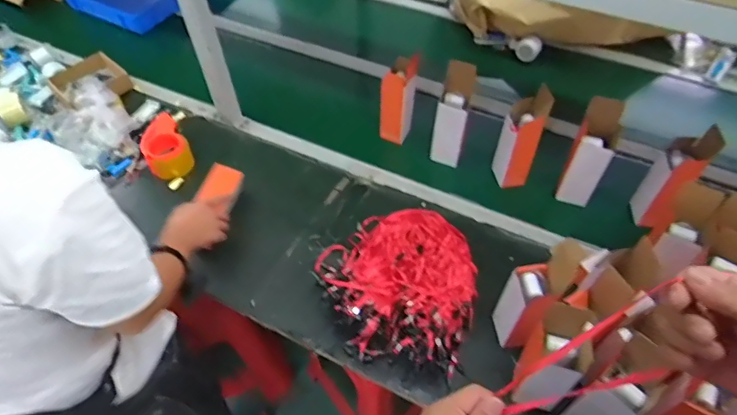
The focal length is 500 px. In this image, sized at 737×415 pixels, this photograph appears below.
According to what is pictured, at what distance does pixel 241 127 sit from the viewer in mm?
1289

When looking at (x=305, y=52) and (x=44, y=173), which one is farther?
(x=305, y=52)

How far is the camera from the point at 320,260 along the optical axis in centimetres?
102.3

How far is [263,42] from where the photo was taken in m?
1.501

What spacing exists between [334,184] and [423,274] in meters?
0.333

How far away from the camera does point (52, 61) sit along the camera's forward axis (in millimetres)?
1389

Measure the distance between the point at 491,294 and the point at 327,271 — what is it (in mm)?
336

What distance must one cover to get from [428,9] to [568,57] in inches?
18.84

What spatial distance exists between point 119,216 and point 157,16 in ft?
3.647

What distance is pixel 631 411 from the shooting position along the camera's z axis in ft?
2.126

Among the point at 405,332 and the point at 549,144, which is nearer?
the point at 405,332

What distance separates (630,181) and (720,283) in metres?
0.894

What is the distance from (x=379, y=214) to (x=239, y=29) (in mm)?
799

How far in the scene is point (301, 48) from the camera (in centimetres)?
146.4

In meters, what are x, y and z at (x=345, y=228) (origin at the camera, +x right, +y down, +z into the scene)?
(-0.050, 0.047, 1.093)

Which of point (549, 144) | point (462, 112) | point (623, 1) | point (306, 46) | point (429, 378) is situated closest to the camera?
point (623, 1)

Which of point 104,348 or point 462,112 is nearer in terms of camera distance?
point 104,348

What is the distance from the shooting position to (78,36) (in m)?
1.749

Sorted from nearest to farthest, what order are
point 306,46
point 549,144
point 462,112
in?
1. point 462,112
2. point 549,144
3. point 306,46

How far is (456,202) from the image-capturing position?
1.106 meters

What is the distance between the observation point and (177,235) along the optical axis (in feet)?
3.119

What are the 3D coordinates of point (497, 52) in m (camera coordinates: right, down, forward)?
(0.381, -0.458, 1.460)

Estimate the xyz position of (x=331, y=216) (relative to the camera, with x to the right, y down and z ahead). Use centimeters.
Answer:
(-8.2, 1.9, 111.1)
